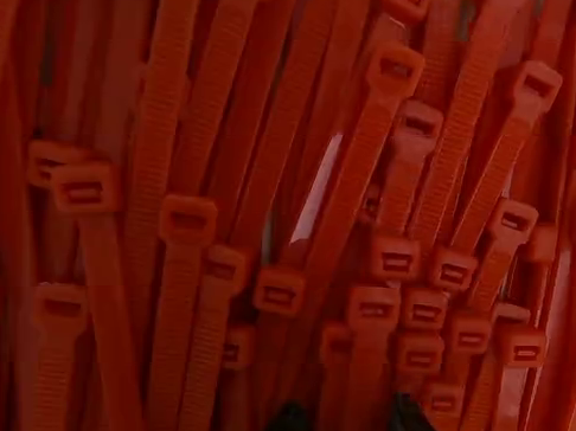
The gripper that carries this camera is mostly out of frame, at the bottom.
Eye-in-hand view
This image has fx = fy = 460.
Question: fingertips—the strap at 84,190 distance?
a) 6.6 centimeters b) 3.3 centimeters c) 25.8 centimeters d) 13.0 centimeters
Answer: a

